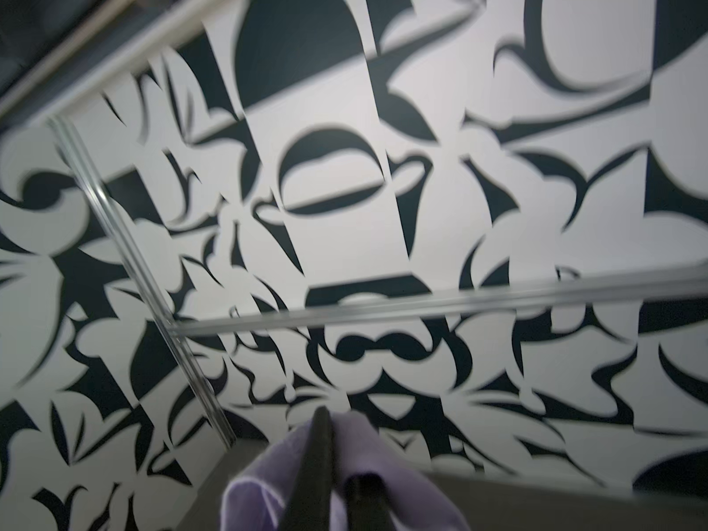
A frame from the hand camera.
I'm checking: the surface at (679,76) further than 74 cm from the camera?
A. Yes
B. No
B.
Please tell me the depth of the surface at (606,158) as seen from the camera.
A. 24.0 cm
B. 39.7 cm
B.
What distance is the surface at (361,444) from the camera at?
A. 8.0 cm
B. 13.7 cm
A.
How far is the surface at (13,334) from me, looking through this camera?
A. 36.7 cm
B. 23.3 cm
C. 57.7 cm
C.
Can you tell if the surface at (704,323) is more than 20 cm away from the camera?
A. Yes
B. No
A.
Estimate, in the real 3D scene, the distance from the surface at (606,158) to the surface at (704,323).
A. 13.1 cm
B. 27.8 cm
B.
